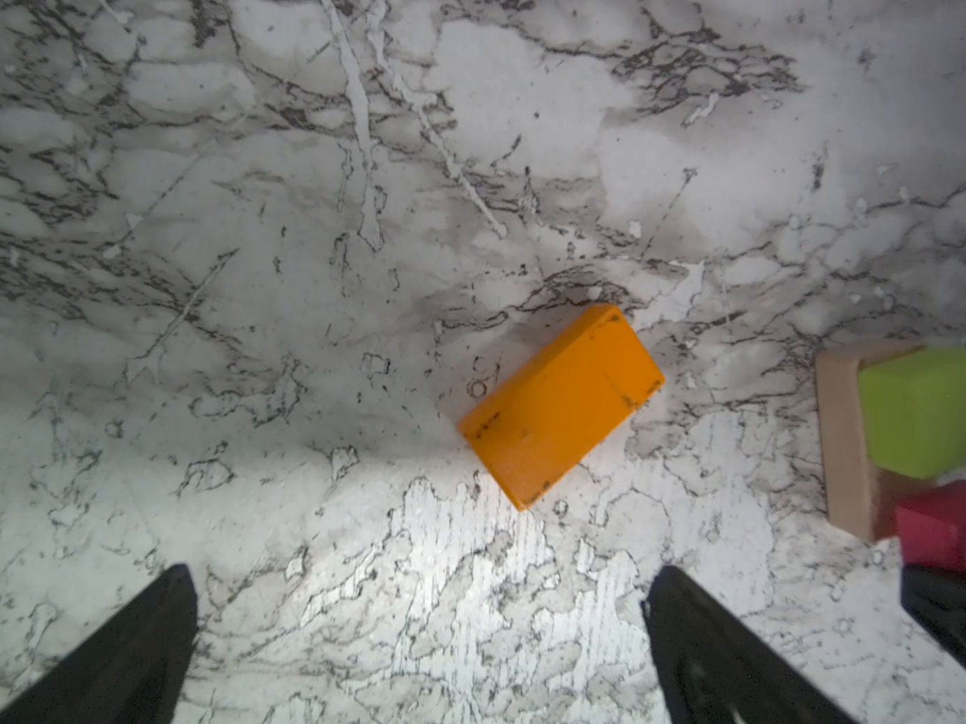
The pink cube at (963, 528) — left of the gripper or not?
Nope
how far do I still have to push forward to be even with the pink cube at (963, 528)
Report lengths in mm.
~30 millimetres
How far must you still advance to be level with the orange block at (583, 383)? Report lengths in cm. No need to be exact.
~5 centimetres
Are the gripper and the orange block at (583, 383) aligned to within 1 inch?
Nope
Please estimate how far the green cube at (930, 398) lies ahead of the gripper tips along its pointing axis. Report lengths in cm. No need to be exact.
~5 centimetres
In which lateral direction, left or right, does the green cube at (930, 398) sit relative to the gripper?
Right
